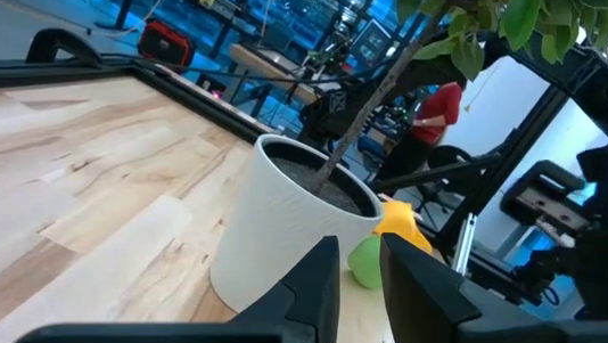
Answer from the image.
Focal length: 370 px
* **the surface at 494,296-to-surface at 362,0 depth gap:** 3.37 metres
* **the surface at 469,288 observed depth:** 0.07 metres
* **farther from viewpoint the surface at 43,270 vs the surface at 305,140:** The surface at 305,140
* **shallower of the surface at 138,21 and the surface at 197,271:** The surface at 197,271
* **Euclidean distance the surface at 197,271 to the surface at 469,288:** 0.32 metres
